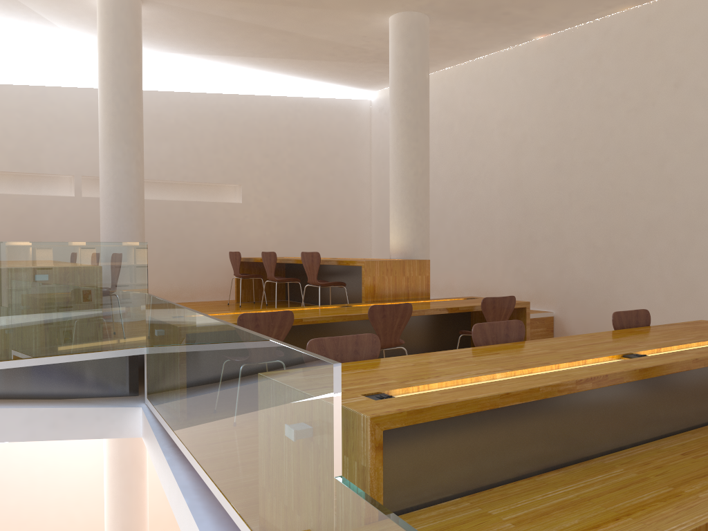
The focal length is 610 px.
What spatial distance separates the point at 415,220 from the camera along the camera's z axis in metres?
6.39

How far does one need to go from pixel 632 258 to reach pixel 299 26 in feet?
14.3

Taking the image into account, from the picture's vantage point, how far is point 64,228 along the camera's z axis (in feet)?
24.7

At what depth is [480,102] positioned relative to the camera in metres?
7.81

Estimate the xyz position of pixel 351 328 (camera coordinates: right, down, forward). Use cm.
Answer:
(-2, 55, 541)

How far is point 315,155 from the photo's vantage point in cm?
939

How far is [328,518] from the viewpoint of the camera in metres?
1.75

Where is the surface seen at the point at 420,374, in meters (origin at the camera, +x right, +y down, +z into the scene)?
(0.25, 0.42, 2.37)

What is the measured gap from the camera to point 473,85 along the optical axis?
7921mm

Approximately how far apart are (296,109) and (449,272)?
3.36m

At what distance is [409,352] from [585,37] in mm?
3825

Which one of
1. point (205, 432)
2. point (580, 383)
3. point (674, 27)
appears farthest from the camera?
point (674, 27)

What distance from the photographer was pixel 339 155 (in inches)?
379

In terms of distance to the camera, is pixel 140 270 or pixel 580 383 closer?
pixel 580 383

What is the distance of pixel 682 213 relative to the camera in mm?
5639

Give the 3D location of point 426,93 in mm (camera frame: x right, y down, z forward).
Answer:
(766, -1804, 6438)

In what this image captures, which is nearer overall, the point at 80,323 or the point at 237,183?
the point at 80,323

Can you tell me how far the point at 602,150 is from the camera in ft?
20.8

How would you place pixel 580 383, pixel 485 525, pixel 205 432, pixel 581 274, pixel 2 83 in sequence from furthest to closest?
pixel 2 83
pixel 581 274
pixel 205 432
pixel 580 383
pixel 485 525

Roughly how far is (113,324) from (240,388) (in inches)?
89.6

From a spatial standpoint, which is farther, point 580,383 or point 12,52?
point 12,52

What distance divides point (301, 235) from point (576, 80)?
14.6 ft

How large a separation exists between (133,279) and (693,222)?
4828mm
